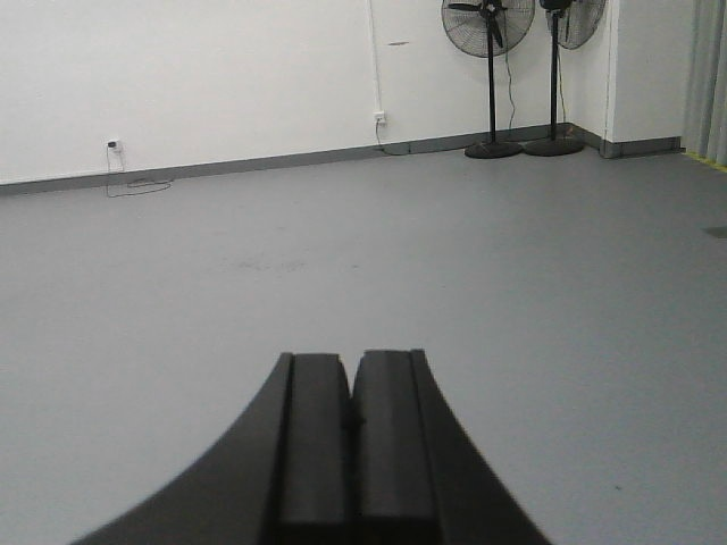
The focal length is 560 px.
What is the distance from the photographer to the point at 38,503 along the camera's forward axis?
52.89 inches

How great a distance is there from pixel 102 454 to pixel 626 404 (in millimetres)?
1343

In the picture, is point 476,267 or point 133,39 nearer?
point 476,267

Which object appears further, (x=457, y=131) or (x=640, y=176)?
(x=457, y=131)

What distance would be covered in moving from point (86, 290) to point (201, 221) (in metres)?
0.874

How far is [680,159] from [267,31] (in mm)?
2753

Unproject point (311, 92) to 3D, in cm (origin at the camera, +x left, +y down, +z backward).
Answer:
(29.2, -113.5, -407.9)

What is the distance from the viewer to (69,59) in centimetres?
406.8

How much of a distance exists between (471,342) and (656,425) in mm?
552

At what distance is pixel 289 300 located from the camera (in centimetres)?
217.9

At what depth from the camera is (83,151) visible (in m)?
4.334

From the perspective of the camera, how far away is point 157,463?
4.642 feet

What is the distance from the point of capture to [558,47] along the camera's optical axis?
12.330 feet

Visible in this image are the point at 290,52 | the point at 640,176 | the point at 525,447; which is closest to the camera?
the point at 525,447

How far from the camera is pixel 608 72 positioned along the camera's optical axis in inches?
130.75

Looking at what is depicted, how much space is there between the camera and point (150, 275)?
102.27 inches

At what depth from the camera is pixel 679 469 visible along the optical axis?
1.208m

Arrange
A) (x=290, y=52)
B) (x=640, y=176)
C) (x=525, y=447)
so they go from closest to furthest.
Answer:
(x=525, y=447), (x=640, y=176), (x=290, y=52)

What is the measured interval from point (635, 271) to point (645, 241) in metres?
0.303

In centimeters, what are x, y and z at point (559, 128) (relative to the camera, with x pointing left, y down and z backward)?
(-148.9, -86.3, -406.0)

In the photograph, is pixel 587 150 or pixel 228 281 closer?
pixel 228 281

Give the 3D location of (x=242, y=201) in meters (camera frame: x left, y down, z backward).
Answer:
(0.694, -0.299, -3.557)

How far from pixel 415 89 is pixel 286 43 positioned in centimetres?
96.0
